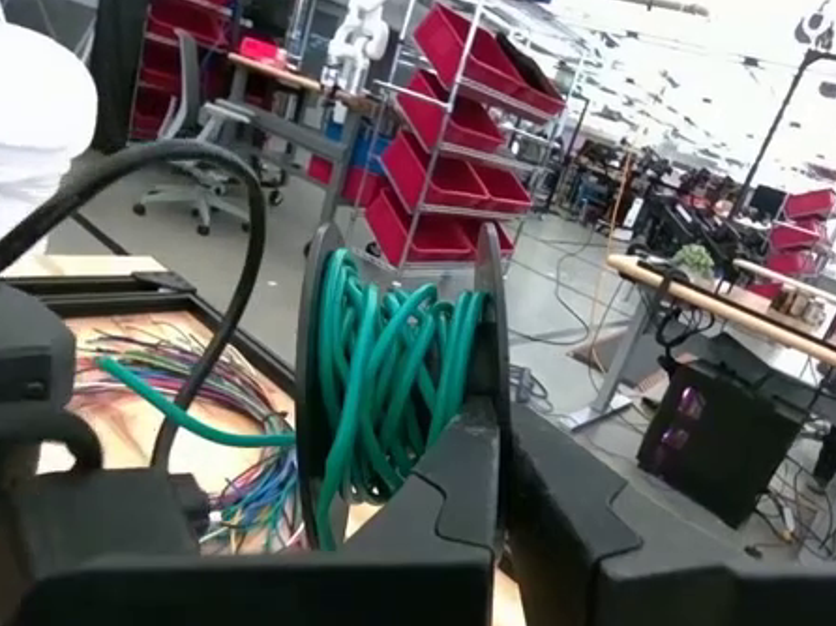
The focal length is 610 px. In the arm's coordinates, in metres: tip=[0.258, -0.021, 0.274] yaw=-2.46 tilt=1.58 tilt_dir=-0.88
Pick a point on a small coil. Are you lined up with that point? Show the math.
Small coil: at (388, 379)
Going straight down, the gripper lands at: (501, 425)
Gap right in the picture ≈ -0.021 m
Gap up in the picture ≈ 0.001 m
Picture right, in the arm's axes = (cos(yaw), sin(yaw)) = (cos(-2.46), sin(-2.46)) = (-0.777, -0.630)
Picture up, in the arm's axes = (-sin(yaw), cos(yaw)) = (0.630, -0.777)
Move = gap right * picture right + gap up * picture up = -0.021 * (-0.777, -0.630) + 0.001 * (0.630, -0.777) = (0.017, 0.012) m
Goal = tip + move = (0.258, -0.021) + (0.017, 0.012) = (0.275, -0.009) m
Distance to move = sqrt(0.017^2 + 0.012^2) = 0.021 m
Lined up (within 0.02 m)? 0.021 >= 0.02, so no
